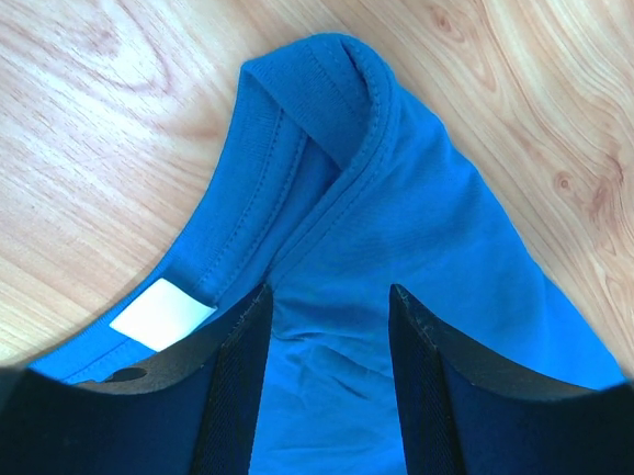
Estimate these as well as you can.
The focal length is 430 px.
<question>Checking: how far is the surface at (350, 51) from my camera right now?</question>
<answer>about 11.8cm</answer>
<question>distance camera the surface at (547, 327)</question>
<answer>about 17.8cm</answer>
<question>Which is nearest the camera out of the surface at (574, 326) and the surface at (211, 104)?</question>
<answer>the surface at (211, 104)</answer>
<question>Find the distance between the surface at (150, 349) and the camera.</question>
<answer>about 15.2cm</answer>
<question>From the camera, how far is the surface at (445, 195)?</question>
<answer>about 14.2cm</answer>
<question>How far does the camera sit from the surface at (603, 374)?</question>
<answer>about 19.7cm</answer>
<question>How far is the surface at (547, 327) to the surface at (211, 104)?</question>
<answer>about 15.9cm</answer>
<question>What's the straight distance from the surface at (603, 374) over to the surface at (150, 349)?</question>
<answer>about 20.2cm</answer>
